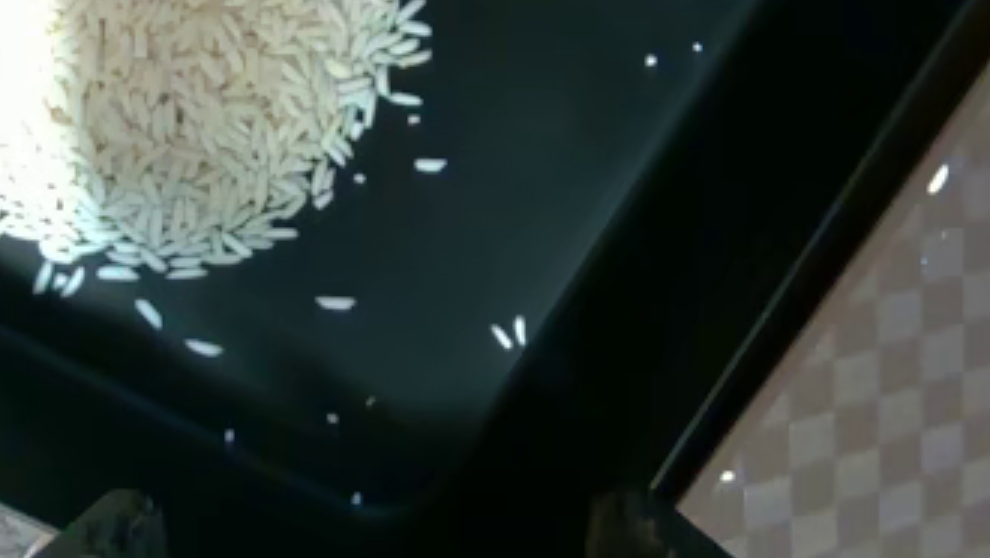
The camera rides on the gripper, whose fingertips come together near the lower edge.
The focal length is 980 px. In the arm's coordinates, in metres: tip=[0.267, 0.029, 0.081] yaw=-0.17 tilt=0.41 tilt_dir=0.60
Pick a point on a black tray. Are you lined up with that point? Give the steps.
Black tray: pixel (634, 196)
Going straight down, the gripper lands at: (216, 295)
Offset right in the image ≈ 0.086 m
Offset up in the image ≈ 0.015 m
Image right, in the arm's axes = (cos(yaw), sin(yaw)) = (cos(-0.17), sin(-0.17)) = (0.986, -0.169)
Image up, in the arm's axes = (-sin(yaw), cos(yaw)) = (0.169, 0.986)
Move = offset right × image right + offset up × image up = 0.086 × (0.986, -0.169) + 0.015 × (0.169, 0.986) = (0.087, 0.000) m
Goal = tip + move = (0.267, 0.029) + (0.087, 0.000) = (0.354, 0.029) m
Length of the move = √(0.087² + 0.000²) = 0.087 m
Lined up (within 0.02 m)? 0.087 ≥ 0.02, so no
